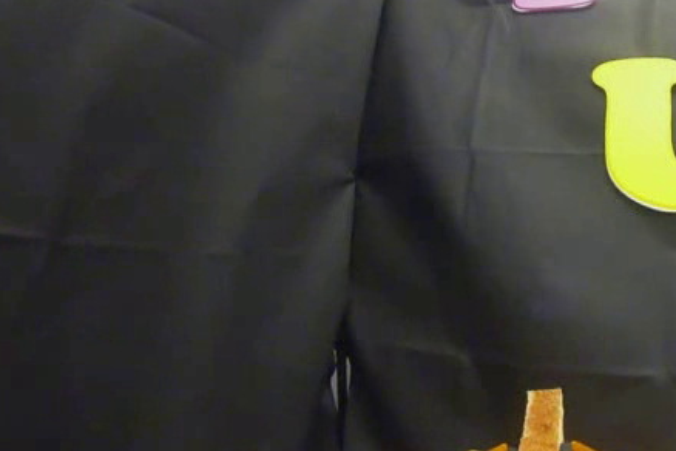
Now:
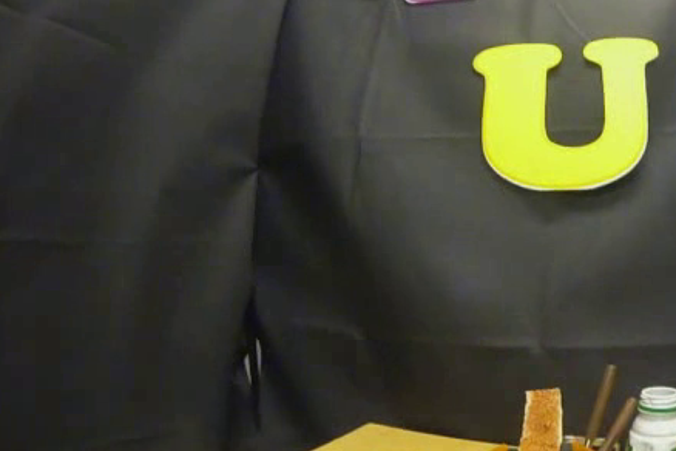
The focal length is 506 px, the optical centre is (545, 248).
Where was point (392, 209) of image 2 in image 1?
[509, 226]
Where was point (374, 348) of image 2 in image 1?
[482, 373]
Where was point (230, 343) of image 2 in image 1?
[320, 363]
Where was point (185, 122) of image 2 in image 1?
[280, 127]
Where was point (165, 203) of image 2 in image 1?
[257, 211]
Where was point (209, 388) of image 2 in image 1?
[294, 409]
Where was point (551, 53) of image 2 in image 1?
[674, 68]
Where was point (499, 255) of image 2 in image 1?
[626, 278]
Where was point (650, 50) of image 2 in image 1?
out of view
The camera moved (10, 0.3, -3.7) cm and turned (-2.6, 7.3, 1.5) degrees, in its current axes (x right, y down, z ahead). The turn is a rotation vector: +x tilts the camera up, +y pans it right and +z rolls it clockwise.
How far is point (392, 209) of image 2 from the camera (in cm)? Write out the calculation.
In image 1: (509, 226)
Lens distortion: too large to triangulate
Estimated depth ≈ 84.7 cm
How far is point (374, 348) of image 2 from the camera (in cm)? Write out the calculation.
In image 1: (482, 373)
Lens distortion: too large to triangulate
Estimated depth ≈ 84.1 cm
